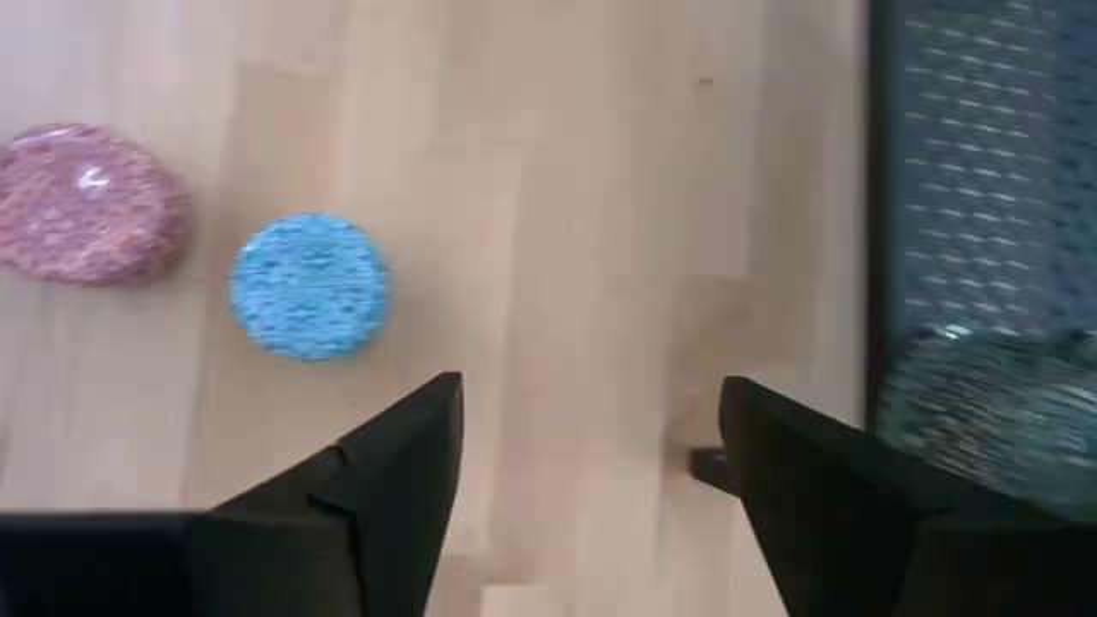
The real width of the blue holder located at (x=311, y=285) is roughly 6 centimetres.
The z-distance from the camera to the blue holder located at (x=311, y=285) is 23 centimetres.
